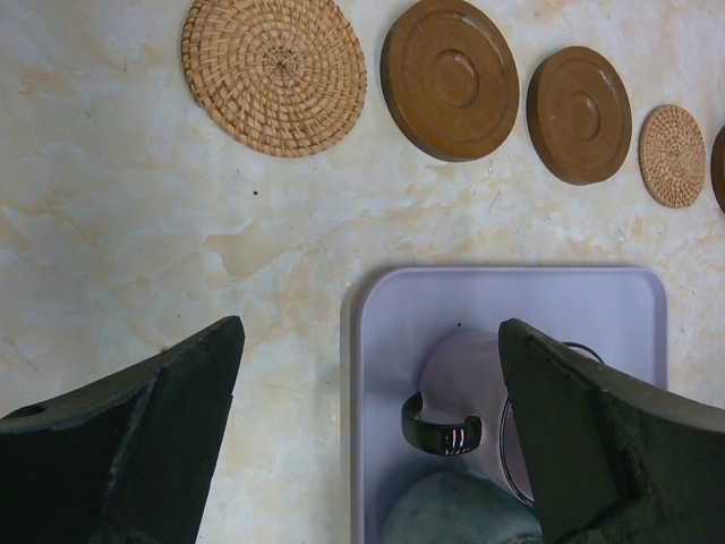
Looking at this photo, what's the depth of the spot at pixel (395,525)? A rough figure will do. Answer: approximately 25 cm
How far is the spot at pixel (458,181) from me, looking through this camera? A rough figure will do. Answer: approximately 31 cm
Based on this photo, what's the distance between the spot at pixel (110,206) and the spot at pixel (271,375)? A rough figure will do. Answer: approximately 12 cm
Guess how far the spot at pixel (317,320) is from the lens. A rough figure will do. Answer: approximately 27 cm
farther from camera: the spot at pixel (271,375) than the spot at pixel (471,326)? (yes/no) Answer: no
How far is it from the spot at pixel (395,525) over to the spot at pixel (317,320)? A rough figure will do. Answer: approximately 13 cm
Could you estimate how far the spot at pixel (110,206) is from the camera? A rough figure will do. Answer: approximately 22 cm
